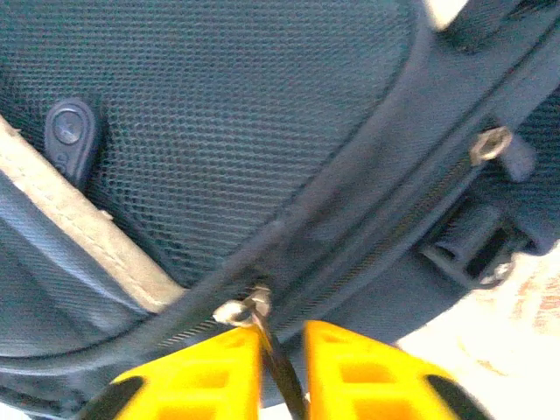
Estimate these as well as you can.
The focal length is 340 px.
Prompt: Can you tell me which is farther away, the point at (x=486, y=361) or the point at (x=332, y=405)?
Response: The point at (x=486, y=361)

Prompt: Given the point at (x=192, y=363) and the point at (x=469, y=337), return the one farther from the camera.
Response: The point at (x=469, y=337)

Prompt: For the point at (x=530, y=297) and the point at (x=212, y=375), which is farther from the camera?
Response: The point at (x=530, y=297)

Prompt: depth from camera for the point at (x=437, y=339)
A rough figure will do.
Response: 200 mm

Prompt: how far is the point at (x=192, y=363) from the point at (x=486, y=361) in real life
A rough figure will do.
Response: 197 mm

